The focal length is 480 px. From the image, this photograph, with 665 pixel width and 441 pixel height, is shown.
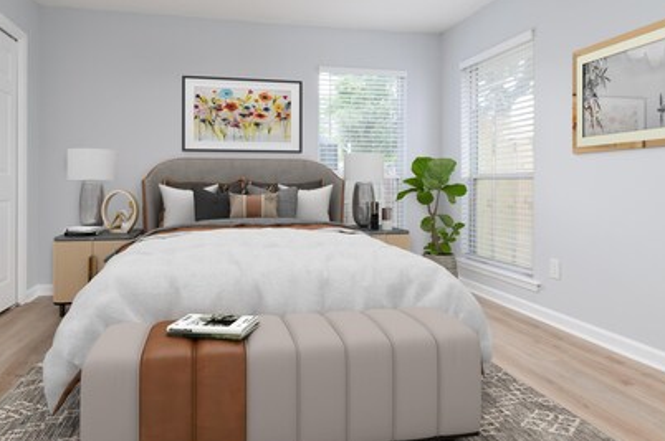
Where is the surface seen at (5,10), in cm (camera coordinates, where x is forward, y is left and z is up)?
(335, 248, 159)

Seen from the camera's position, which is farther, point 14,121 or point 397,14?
point 397,14

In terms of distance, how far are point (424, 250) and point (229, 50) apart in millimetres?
2702

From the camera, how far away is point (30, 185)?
3.94 metres

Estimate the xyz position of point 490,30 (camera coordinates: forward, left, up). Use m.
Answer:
(4.27, -1.38, 1.68)

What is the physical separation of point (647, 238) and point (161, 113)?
3864mm

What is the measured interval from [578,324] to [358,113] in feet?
8.86

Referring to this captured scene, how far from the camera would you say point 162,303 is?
1966 mm

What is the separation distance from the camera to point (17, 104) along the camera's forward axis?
3.66 metres

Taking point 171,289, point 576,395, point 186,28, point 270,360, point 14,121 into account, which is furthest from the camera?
point 186,28

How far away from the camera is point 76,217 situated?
428 cm

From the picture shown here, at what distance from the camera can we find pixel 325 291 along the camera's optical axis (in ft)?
7.04

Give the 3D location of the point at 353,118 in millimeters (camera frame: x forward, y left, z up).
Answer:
(4918, -198, 1059)

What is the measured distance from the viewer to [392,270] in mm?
2248

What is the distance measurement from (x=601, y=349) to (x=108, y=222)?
154 inches

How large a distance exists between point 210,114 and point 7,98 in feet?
5.52

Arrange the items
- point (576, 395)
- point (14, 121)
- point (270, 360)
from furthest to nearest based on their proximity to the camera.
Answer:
point (14, 121)
point (576, 395)
point (270, 360)

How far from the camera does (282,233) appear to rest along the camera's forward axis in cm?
297

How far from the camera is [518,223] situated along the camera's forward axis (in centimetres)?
413

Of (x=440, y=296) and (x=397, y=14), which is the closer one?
(x=440, y=296)

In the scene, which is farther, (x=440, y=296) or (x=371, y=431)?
(x=440, y=296)

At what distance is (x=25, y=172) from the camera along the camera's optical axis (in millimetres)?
3777

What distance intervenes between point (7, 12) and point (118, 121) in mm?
1227
